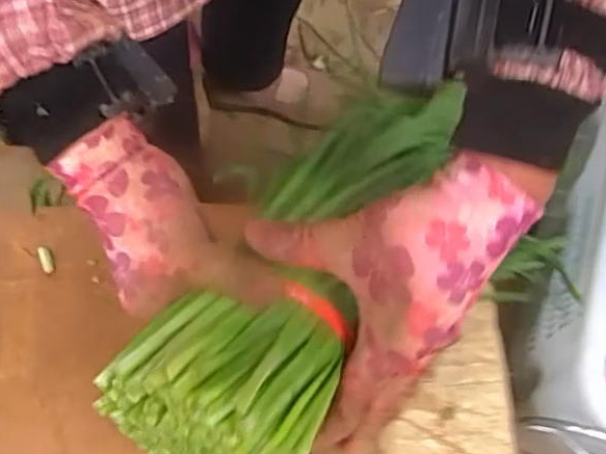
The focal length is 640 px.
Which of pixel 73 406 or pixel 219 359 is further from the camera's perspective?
pixel 73 406

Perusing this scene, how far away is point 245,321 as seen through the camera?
31.3 centimetres

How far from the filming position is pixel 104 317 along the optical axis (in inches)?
21.04

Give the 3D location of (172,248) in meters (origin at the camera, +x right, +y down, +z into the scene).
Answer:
(-0.067, 0.012, 0.324)

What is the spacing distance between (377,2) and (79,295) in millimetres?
851

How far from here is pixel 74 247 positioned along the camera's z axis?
1.823ft

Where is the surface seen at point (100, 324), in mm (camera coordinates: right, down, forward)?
(-172, 84, 532)

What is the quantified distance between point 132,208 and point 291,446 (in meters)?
0.145

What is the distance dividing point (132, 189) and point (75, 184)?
0.030 metres

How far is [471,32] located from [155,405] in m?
0.227

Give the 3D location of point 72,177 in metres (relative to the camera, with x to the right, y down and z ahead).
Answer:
(-0.120, -0.024, 0.332)

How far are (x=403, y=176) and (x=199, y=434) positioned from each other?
0.242 metres

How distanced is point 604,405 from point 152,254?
1.359ft

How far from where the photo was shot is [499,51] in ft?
0.936

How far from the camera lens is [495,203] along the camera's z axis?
28.6 cm

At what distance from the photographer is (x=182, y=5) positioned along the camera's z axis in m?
0.535

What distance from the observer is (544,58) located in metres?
0.277

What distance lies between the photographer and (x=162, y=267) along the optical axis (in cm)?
33.0

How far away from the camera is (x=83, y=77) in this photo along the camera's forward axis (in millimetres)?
326
